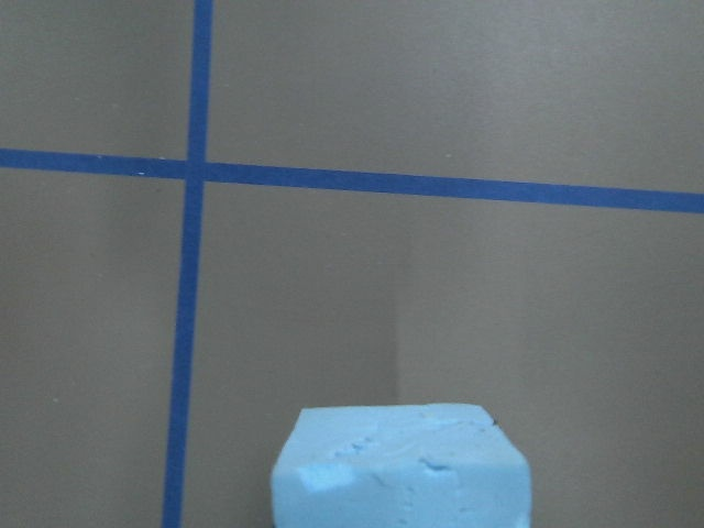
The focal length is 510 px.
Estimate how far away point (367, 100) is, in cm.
26.2
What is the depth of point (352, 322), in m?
0.259
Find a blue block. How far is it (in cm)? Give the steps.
Position in the image: (403, 466)
Edge pixels: (274, 465), (528, 465)
Size in the image = 528 - 274 = 254 px
Physical size ≈ 7.8 cm
Depth = focal length · physical size / size in the image = 510 · 7.8 / 254 = 15.7 cm
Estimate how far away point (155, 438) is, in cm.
26.0
